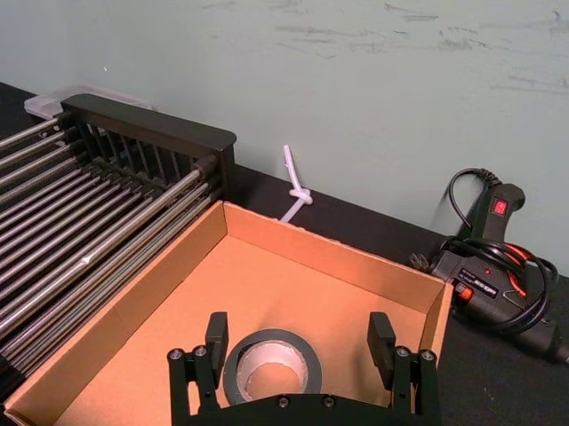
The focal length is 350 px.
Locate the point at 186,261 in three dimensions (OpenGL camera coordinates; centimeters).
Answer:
(-8.4, -3.6, -29.3)

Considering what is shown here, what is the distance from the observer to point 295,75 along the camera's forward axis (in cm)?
33.1

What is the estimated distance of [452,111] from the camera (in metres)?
0.279

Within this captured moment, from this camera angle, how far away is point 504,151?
0.905ft

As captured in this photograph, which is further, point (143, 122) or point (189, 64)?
point (189, 64)

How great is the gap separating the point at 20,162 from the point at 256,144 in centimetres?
24.7

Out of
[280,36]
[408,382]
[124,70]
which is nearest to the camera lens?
[408,382]

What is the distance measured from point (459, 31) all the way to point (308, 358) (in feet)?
0.812

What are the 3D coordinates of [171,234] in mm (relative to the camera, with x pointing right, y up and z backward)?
(-91, -13, -277)

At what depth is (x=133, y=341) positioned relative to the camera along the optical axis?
255mm

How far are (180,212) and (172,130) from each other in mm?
88

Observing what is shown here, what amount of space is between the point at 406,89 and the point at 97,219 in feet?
1.036

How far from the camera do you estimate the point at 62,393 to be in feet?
0.697

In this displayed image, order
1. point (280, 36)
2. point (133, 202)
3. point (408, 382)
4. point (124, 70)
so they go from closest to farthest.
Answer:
1. point (408, 382)
2. point (280, 36)
3. point (133, 202)
4. point (124, 70)

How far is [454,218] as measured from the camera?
0.334 m

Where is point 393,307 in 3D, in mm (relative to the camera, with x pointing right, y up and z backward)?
(86, -72, -279)

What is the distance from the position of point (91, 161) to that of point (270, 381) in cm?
32.9

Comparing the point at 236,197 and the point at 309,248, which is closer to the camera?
the point at 309,248

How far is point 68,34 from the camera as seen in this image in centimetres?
47.1

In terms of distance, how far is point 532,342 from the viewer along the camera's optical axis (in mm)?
238

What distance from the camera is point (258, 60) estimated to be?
0.341m

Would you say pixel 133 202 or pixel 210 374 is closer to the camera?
pixel 210 374

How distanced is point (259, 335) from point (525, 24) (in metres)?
0.268
